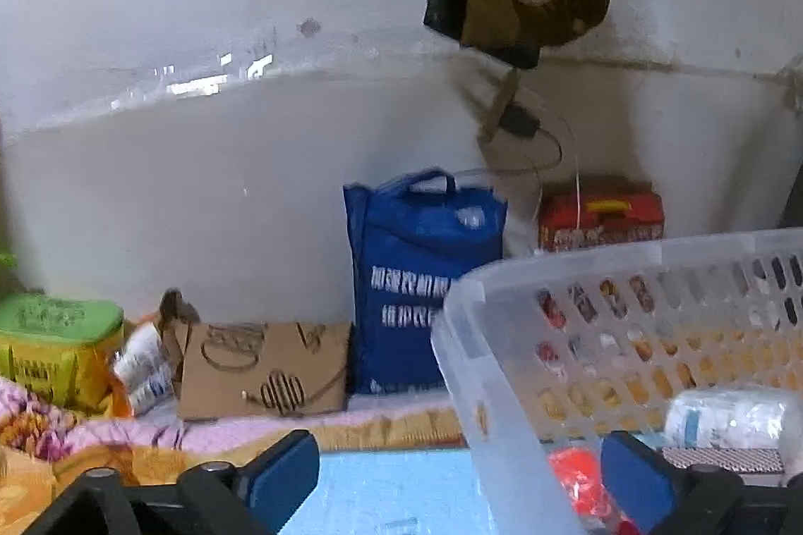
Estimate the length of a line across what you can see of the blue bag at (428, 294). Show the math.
Real size ≈ 36.4 cm
Endpoints: (424, 170), (432, 389)
Apparent size = √((432 − 424)² + (389 − 170)²) = 219 px
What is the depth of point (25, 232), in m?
0.691
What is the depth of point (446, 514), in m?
0.257
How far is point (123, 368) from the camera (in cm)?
74.1
